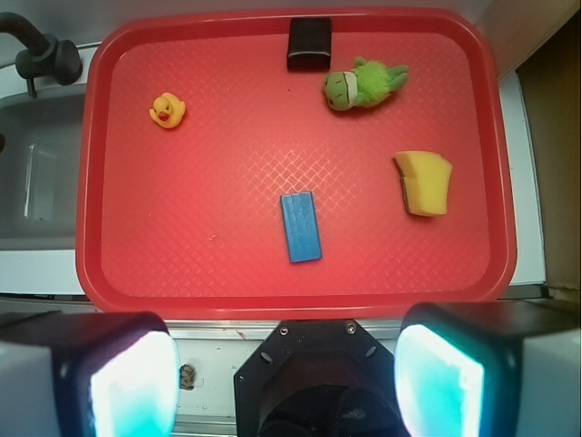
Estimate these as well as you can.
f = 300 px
Please report the distance between the lens and the spot at pixel (347, 182). In inches, please.
11.5
Quick one: depth of the spot at pixel (416, 198)? In inches, please.
10.4
How far does the spot at pixel (521, 259) lie from the point of view of this shot? In inches, please.
11.1
